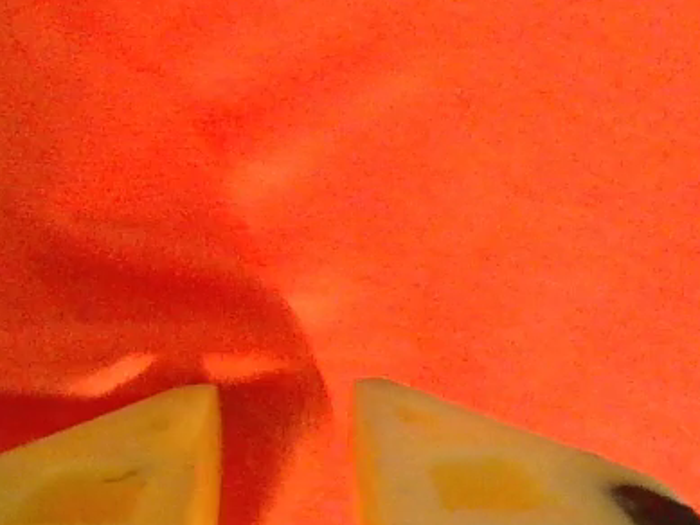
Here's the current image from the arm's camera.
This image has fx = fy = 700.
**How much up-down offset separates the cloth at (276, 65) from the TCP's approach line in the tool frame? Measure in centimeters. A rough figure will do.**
up 2

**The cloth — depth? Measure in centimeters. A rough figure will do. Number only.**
17

